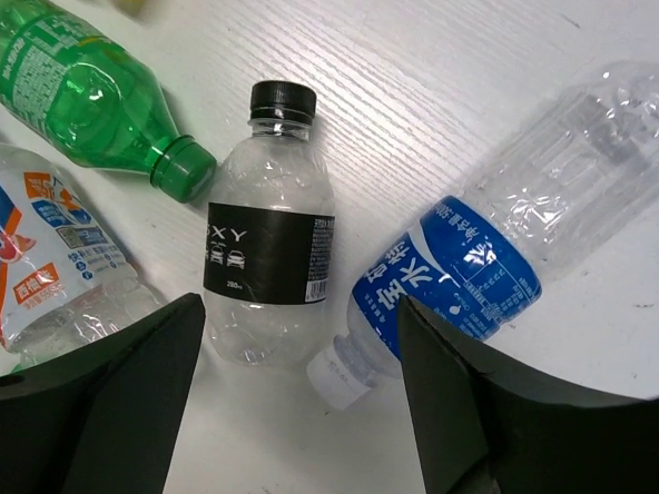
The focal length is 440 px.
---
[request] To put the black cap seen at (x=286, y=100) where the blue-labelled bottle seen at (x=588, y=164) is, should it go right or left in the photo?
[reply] Right
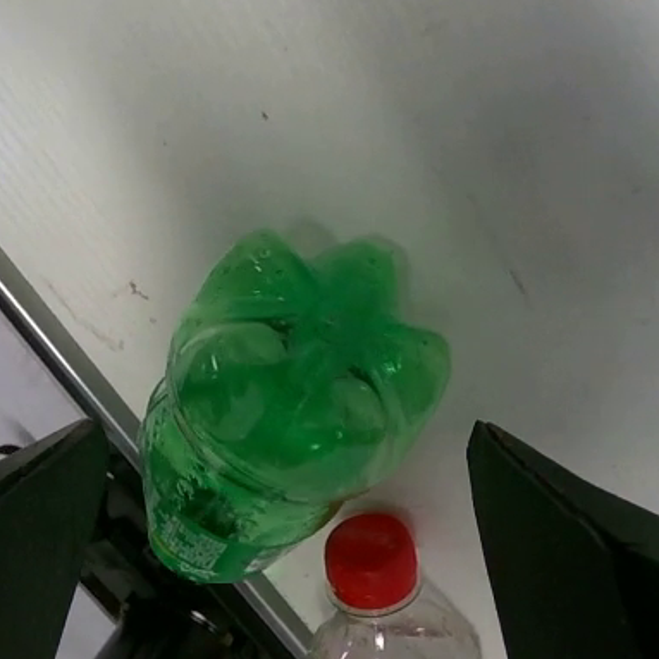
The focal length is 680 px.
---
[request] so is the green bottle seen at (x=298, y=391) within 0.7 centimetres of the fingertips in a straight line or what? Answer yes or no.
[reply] No
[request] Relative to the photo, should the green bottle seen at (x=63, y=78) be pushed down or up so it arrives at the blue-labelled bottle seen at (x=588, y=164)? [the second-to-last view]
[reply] Down
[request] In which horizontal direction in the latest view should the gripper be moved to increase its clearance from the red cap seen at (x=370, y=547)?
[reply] Left
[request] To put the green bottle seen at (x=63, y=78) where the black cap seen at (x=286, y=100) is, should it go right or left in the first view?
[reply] Right
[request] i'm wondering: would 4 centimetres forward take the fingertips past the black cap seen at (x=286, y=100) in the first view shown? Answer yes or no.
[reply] No
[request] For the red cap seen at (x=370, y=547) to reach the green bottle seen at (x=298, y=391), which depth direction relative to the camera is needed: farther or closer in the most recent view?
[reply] Closer
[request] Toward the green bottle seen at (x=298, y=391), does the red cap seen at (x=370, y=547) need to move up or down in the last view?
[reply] Up
